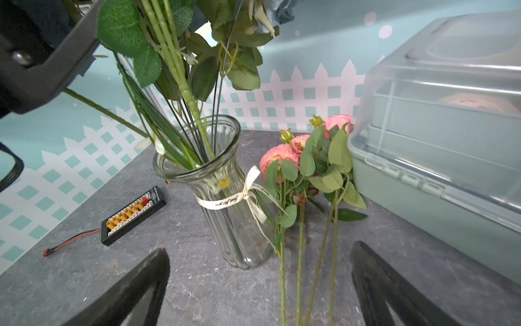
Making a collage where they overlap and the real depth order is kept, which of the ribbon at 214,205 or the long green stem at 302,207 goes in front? the ribbon
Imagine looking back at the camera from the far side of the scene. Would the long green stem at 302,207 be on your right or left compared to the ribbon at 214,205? left
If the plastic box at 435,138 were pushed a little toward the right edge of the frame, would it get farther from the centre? yes
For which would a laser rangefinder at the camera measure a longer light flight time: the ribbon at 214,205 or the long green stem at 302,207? the long green stem
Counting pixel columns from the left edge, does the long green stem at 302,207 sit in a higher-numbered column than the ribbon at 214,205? yes
